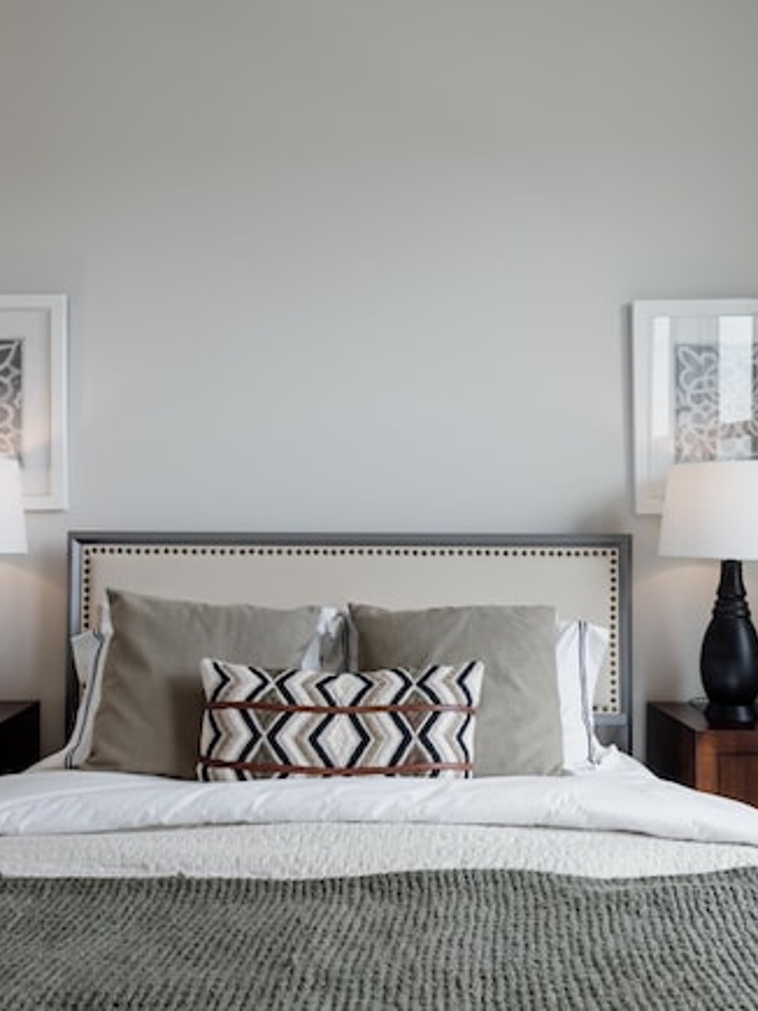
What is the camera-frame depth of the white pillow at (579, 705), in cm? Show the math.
Edge pixels: (583, 620), (577, 773)
Actual size parallel to the image plane ≈ 40.5 cm
Size in the image = √((583 − 577)² + (773 − 620)²) = 153 px
Focal length ≈ 1040 px
Depth = focal length × actual size ÷ size in the image = 1040 × 40.5 ÷ 153 = 275.3 cm
